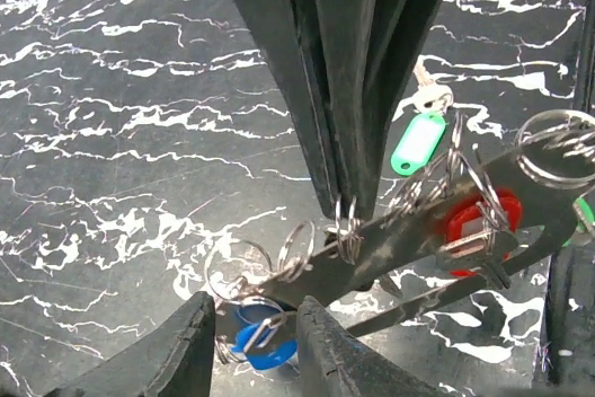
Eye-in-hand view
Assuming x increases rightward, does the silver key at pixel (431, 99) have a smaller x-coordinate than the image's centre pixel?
no
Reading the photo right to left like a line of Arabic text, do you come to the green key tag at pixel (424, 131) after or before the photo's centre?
before
